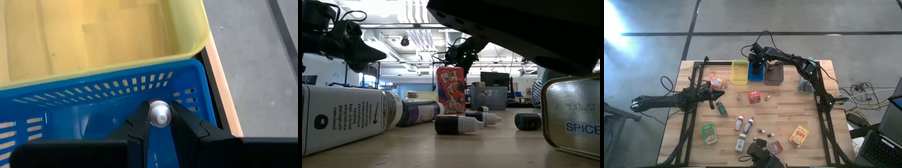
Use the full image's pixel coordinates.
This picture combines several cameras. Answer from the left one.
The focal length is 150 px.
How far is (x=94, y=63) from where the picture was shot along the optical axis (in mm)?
155

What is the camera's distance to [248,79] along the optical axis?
104.3 cm

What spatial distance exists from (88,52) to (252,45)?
1.261 metres

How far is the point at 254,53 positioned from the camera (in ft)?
3.537

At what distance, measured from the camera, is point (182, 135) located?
0.077 meters

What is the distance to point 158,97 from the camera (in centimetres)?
15.2

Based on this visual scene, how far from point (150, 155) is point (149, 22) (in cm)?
13.8

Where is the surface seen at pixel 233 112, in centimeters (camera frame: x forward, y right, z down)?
(15.4, 8.7, 3.0)

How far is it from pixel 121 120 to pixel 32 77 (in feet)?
0.321

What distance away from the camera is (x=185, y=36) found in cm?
13.0

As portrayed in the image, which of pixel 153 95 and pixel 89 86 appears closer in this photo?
pixel 89 86

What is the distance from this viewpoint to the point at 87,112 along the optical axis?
0.147 metres

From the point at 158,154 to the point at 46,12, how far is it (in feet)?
0.617

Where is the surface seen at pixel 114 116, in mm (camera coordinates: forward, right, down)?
(148, -32, 33)

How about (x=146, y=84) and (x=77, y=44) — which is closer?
(x=146, y=84)

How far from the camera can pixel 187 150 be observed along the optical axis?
0.070m

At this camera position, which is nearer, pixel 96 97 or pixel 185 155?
pixel 185 155
